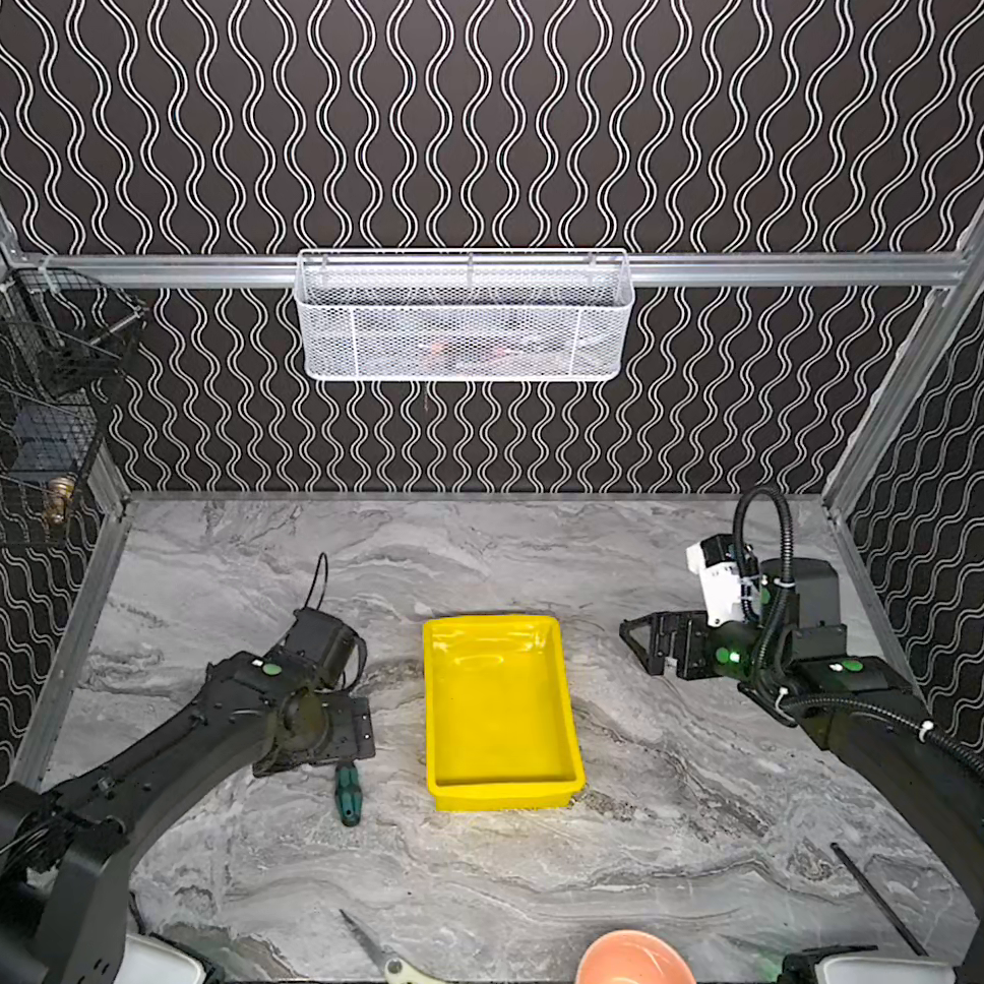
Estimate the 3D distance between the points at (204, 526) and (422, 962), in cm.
71.3
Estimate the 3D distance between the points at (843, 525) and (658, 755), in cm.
60.2
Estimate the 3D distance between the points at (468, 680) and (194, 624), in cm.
39.6
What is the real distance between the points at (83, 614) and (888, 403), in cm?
121.5
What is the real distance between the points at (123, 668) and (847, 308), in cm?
108.6
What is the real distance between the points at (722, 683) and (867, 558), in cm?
38.8
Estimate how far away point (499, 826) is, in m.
0.894
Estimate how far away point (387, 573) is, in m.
1.134
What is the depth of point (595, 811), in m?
0.904
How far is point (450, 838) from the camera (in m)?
0.885
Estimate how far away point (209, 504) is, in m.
1.221
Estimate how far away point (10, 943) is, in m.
0.436
